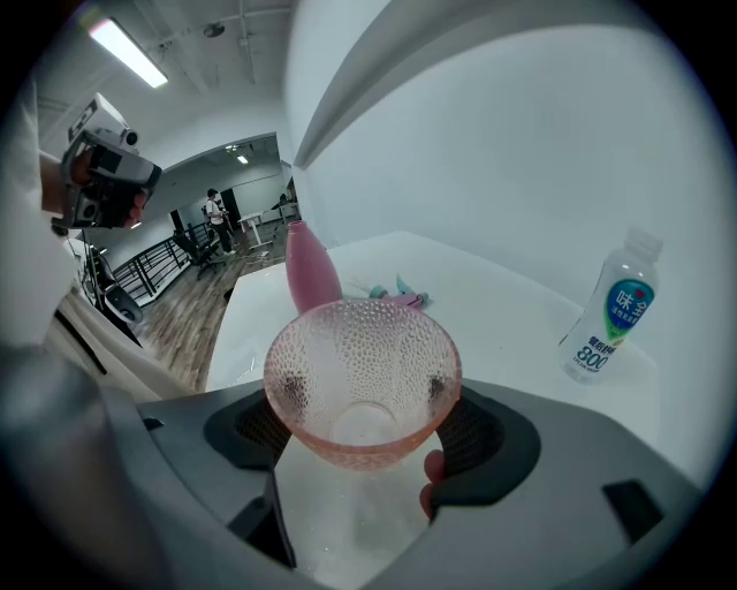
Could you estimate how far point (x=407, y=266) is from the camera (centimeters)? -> 39.2
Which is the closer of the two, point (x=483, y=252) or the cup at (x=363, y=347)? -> cup at (x=363, y=347)
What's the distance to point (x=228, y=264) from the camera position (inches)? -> 120.8
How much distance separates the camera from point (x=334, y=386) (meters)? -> 0.101
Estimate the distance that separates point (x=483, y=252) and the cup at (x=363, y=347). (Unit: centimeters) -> 46.8
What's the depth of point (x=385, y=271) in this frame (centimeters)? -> 38.5
